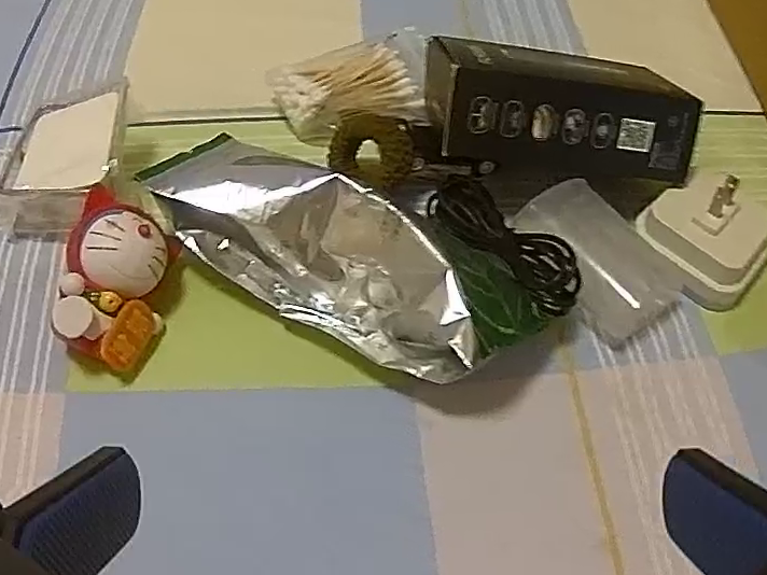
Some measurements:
If the foil pouch @ (345, 263) stays put, which way does the black box @ (524, 108) go to reach it, right or left?
Answer:
left
in this photo, which way does the foil pouch @ (345, 263) have to slide to end up at the white plug @ (703, 229): right or left?
Answer:
right
If the robot picked up the black box @ (524, 108), which way would it have to carry it in the image to reach the white plug @ (703, 229), down or up?
Answer:
down
Starting from the foil pouch @ (345, 263), which way in the image do you go to reach the black box @ (524, 108): up or down?
Answer:
up
Is the foil pouch @ (345, 263) over 1.3 inches across? (Y/N)
Answer:
Y
